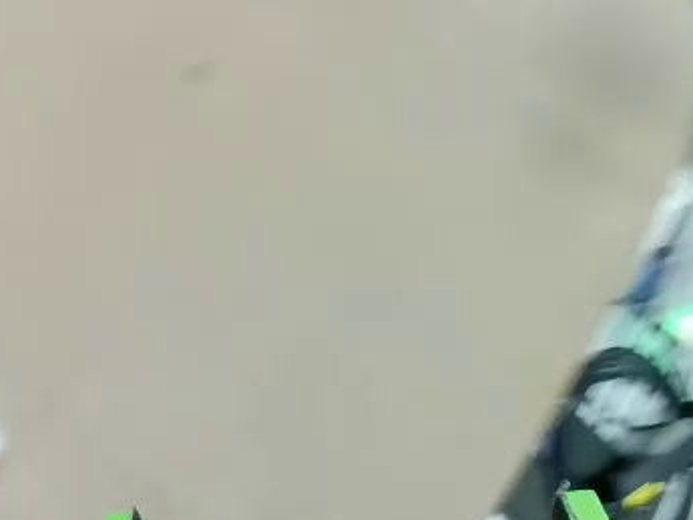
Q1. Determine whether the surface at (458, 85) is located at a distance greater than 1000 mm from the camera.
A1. no

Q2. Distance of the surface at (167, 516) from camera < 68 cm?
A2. yes

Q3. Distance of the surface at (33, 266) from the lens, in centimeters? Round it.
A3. I'd say 41 cm.

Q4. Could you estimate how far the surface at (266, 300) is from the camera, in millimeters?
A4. Maybe 453 mm.

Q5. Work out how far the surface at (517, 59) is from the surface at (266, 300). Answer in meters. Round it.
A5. About 0.32 m, straight-line.

